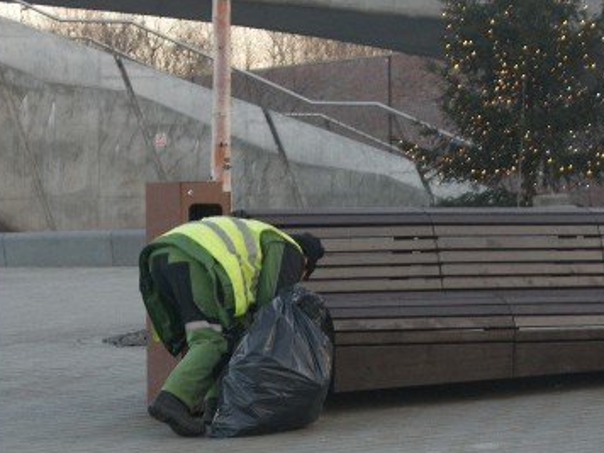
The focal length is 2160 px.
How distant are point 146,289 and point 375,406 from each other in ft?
6.16

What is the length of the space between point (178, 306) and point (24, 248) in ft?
57.0

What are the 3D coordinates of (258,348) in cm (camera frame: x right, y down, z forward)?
(-23, 65, 1141)

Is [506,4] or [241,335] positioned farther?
[506,4]

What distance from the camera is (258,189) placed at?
33432 mm

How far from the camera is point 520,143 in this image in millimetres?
29855

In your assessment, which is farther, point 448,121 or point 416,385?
point 448,121

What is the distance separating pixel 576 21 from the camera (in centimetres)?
3033

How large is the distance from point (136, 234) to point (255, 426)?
17.0 meters

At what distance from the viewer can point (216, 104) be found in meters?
18.3

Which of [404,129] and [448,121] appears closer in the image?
[448,121]

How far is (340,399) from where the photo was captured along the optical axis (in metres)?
13.1

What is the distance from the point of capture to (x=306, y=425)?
38.8ft

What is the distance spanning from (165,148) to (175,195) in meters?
20.9

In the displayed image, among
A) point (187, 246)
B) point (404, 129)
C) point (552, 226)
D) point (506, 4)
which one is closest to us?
point (187, 246)

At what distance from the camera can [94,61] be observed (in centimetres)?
3342

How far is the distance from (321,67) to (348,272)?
5390 centimetres

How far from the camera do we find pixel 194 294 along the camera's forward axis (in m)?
11.6

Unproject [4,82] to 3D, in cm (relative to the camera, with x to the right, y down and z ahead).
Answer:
(-451, -219, 3273)

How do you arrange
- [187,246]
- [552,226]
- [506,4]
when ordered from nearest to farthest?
[187,246] → [552,226] → [506,4]

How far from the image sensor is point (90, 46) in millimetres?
33611

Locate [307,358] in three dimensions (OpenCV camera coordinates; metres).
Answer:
(0.03, 0.71, 11.51)

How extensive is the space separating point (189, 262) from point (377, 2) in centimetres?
3102
